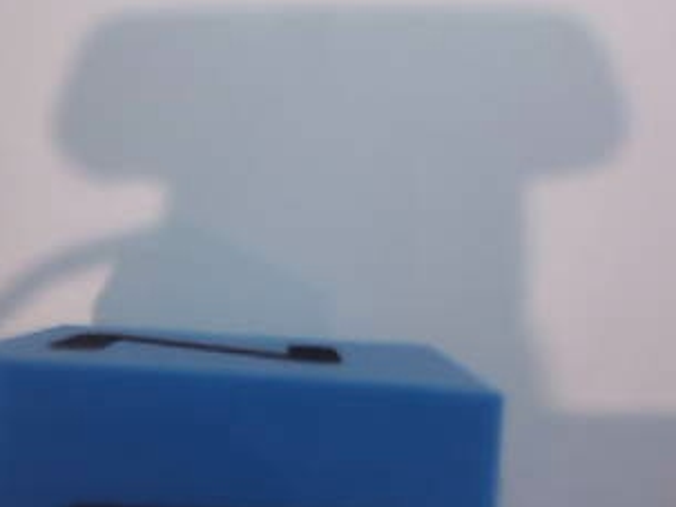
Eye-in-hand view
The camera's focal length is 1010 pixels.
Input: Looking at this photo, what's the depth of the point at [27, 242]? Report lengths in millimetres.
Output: 148 mm
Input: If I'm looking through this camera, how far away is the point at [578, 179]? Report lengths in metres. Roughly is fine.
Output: 0.15 m
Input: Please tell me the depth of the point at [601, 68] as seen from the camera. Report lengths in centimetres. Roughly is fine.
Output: 15 cm
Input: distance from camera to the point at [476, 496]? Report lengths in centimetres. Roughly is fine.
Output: 9 cm
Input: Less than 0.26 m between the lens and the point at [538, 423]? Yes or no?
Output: yes
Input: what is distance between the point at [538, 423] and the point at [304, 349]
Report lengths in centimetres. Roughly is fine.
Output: 4 cm
